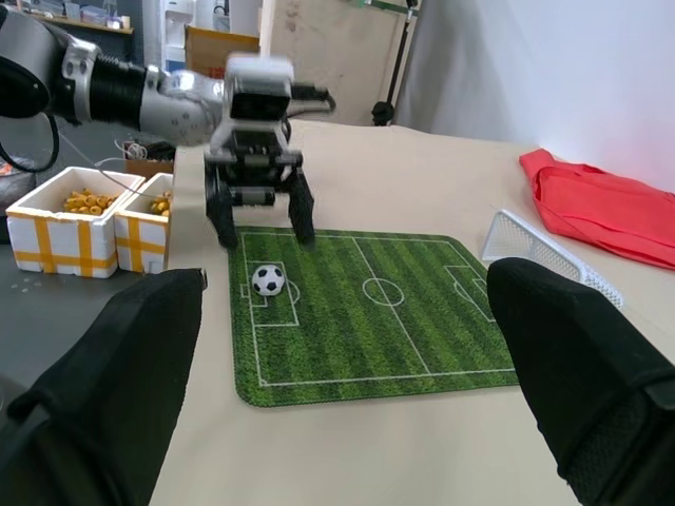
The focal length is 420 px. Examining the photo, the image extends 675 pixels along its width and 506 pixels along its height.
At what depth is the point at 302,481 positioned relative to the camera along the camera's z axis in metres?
0.187

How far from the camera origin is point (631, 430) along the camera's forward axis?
60 millimetres

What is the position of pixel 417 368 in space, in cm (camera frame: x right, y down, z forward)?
(5.4, 7.4, 26.2)

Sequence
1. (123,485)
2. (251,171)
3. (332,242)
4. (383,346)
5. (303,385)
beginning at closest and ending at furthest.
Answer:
(123,485) → (303,385) → (383,346) → (251,171) → (332,242)

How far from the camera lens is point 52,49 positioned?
0.323 meters

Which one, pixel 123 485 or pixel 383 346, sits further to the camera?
pixel 383 346

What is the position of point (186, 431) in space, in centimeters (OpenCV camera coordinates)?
(-7.0, 8.7, 19.9)

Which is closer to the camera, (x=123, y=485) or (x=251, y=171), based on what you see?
(x=123, y=485)

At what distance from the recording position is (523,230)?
1.193 ft

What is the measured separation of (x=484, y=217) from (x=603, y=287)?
0.213 meters

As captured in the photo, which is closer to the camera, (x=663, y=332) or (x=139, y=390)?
(x=139, y=390)

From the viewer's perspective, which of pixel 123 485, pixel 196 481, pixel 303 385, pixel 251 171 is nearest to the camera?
pixel 123 485

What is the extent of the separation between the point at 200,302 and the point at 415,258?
0.309m

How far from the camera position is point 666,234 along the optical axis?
1.756ft

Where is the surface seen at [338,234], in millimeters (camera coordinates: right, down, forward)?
(6, -17, 404)

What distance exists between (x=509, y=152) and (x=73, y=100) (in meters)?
0.808

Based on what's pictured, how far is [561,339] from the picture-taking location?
2.89 inches

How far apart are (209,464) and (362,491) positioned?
2.78 inches

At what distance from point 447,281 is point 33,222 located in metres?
1.463

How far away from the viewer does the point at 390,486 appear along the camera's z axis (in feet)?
0.628

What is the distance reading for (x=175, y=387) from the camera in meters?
0.080

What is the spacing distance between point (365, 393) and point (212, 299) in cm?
12.4

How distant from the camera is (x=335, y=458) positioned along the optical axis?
20.0cm
